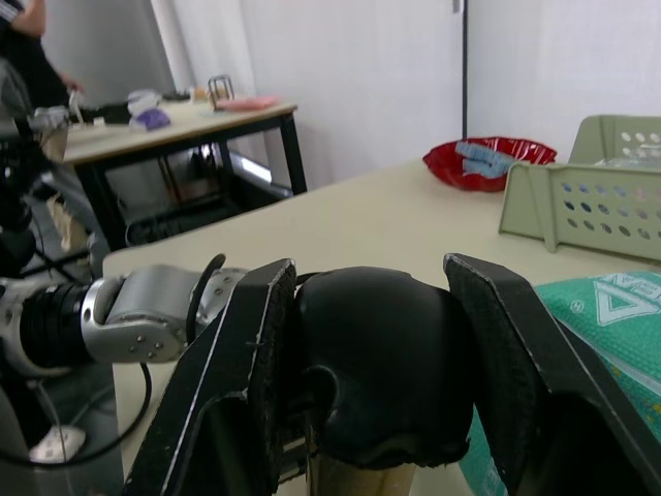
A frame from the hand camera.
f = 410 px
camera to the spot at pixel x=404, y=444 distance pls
6.3 cm
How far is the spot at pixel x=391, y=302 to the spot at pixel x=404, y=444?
2.5 cm
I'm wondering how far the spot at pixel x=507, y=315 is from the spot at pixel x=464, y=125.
101.6 cm
